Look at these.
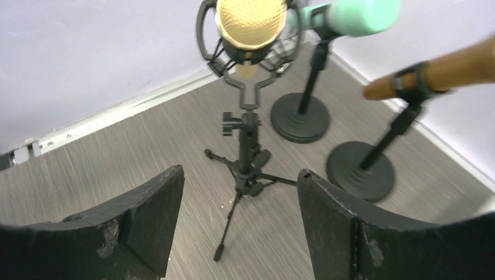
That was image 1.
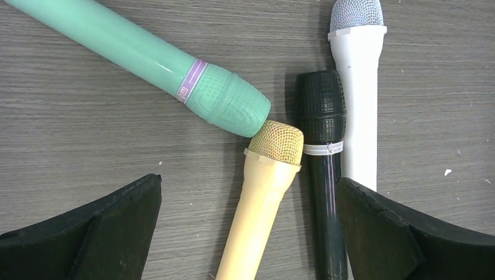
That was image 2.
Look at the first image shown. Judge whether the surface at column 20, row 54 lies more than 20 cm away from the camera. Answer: yep
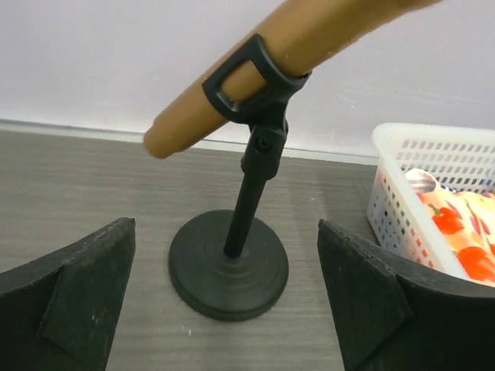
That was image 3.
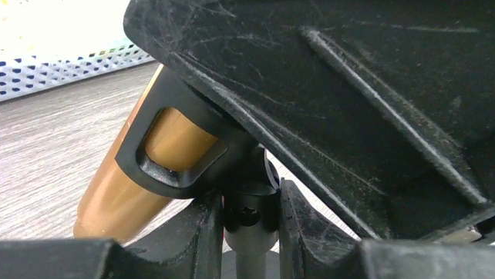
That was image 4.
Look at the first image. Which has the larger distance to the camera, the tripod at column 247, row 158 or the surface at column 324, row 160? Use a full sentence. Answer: Of the tripod at column 247, row 158 and the surface at column 324, row 160, the one farther from the camera is the surface at column 324, row 160.
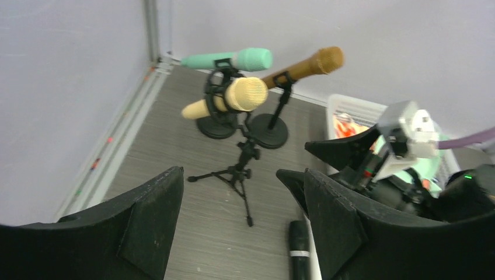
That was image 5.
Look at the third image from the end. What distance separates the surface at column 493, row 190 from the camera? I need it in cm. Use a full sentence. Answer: The surface at column 493, row 190 is at a depth of 41.6 cm.
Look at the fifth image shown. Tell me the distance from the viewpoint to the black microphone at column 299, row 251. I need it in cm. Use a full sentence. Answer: The black microphone at column 299, row 251 lies at roughly 50.0 cm from the camera.
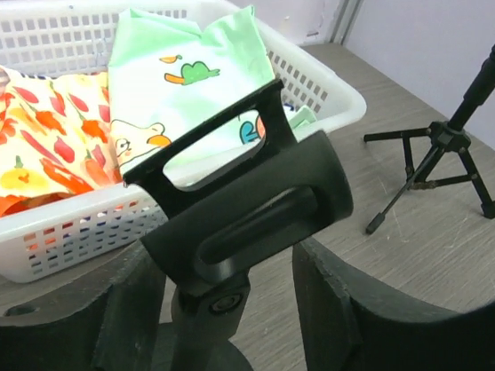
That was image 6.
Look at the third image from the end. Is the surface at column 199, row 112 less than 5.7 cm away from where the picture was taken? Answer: nope
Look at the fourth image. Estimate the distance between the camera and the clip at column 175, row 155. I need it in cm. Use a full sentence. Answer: From the lens, the clip at column 175, row 155 is about 10.1 cm away.
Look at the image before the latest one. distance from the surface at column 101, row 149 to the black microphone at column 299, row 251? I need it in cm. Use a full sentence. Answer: The vector from the surface at column 101, row 149 to the black microphone at column 299, row 251 has a length of 50.0 cm.
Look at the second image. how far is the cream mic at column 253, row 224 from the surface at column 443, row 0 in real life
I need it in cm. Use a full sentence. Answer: Going straight from the surface at column 443, row 0 to the cream mic at column 253, row 224 covers 31.0 cm.
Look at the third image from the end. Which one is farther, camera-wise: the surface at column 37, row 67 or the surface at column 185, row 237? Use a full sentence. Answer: Of the surface at column 37, row 67 and the surface at column 185, row 237, the one with the larger depth is the surface at column 37, row 67.
